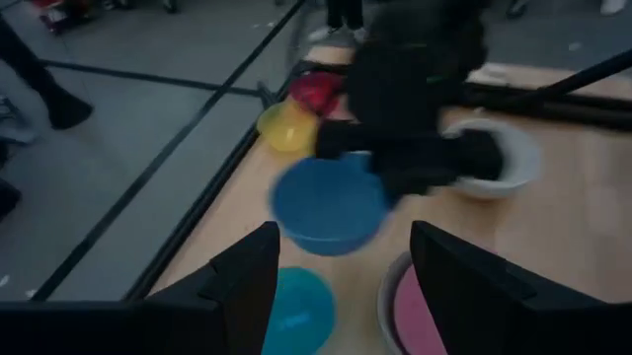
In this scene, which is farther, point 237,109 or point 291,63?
point 291,63

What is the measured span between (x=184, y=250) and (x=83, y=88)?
2.48 metres

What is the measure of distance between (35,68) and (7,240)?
0.99 m

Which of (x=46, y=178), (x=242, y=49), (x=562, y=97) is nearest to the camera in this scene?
(x=562, y=97)

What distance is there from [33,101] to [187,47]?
115.2 cm

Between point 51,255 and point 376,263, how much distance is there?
1.61 m

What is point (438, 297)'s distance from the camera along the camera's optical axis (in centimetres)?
8.7

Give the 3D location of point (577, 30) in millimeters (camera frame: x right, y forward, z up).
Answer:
(1770, 2161, 1029)

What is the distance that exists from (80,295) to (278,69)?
1715mm

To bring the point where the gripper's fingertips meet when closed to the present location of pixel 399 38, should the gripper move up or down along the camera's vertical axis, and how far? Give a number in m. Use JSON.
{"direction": "up", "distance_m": 0.111}

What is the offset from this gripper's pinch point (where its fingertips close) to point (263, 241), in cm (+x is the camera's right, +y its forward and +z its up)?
(-2.5, -2.2, 0.2)

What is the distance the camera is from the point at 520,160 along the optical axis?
507 millimetres

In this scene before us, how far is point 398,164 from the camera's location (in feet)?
0.87

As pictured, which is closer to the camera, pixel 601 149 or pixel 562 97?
pixel 601 149

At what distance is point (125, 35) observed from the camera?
283.2 cm

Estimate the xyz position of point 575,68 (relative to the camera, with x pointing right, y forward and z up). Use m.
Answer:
(1.546, 1.901, 0.674)

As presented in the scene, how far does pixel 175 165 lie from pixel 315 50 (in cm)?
118.3

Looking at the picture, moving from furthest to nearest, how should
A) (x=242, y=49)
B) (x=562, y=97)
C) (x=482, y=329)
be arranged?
1. (x=242, y=49)
2. (x=562, y=97)
3. (x=482, y=329)

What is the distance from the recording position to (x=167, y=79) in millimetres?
2301

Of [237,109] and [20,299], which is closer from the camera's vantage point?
[20,299]

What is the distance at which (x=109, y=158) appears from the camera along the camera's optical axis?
5.971 feet

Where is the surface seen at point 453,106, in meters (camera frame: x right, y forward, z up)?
(0.293, 0.688, 0.159)

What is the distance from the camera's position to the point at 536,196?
1.733ft

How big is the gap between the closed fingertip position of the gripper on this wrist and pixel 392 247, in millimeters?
412

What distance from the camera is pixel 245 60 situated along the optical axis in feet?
7.75

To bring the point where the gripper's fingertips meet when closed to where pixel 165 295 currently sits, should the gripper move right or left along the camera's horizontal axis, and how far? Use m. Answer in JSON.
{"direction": "left", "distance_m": 0.039}

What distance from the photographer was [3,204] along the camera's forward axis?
1570 mm
